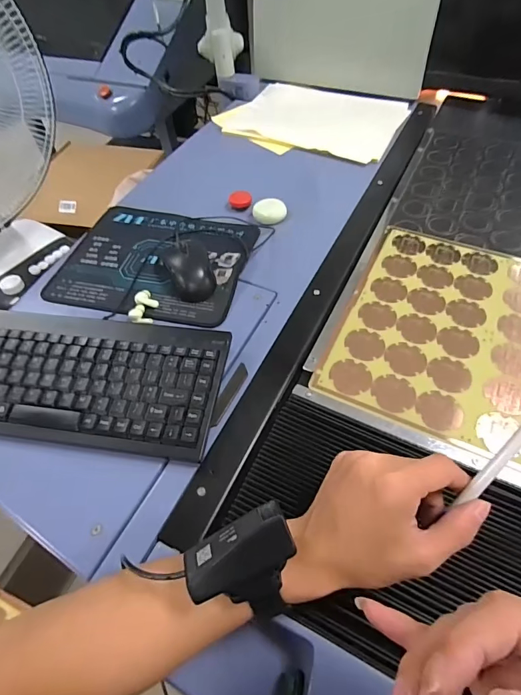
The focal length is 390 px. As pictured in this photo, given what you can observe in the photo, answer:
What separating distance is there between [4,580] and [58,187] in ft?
3.802

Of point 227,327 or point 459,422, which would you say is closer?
point 459,422

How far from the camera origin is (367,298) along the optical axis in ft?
1.607

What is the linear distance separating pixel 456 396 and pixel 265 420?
0.655ft

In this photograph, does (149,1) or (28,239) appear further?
(149,1)

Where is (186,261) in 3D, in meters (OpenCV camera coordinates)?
(-0.095, -0.110, 0.502)

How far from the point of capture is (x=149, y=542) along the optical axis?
336mm

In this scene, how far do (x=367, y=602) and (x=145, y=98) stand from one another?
1.572 m

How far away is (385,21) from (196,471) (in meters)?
1.002

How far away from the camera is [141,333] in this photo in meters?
0.442

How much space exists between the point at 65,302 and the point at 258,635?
43.9 cm

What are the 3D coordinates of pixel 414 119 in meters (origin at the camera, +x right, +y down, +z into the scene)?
(0.305, -0.450, 0.773)

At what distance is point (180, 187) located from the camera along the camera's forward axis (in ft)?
2.272

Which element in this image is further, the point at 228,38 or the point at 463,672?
the point at 228,38

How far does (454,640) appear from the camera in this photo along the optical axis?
0.156 metres

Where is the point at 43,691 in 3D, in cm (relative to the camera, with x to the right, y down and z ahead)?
(-13.2, 21.0, 23.9)

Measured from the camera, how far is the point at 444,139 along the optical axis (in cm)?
72.3

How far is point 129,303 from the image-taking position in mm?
508

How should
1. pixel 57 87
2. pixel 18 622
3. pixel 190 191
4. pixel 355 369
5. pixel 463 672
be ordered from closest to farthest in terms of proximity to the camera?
pixel 463 672 < pixel 18 622 < pixel 355 369 < pixel 190 191 < pixel 57 87

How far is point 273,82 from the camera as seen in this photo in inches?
34.61

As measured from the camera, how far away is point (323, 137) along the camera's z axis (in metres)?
0.719

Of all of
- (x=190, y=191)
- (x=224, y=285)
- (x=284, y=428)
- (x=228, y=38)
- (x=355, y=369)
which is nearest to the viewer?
(x=284, y=428)

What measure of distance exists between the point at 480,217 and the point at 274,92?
53.6 centimetres
